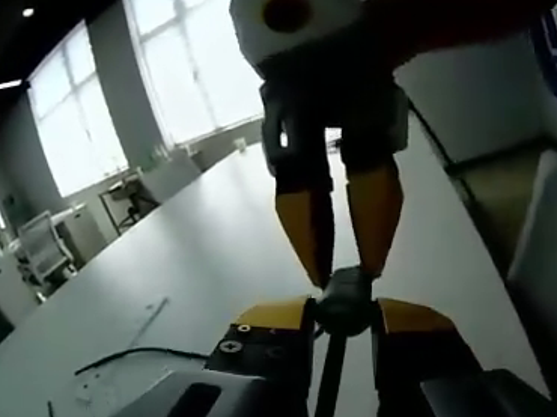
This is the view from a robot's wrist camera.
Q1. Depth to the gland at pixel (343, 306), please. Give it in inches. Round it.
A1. approximately 4 inches

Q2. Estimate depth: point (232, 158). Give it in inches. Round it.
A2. approximately 76 inches

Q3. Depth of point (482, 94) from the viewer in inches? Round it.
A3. approximately 76 inches

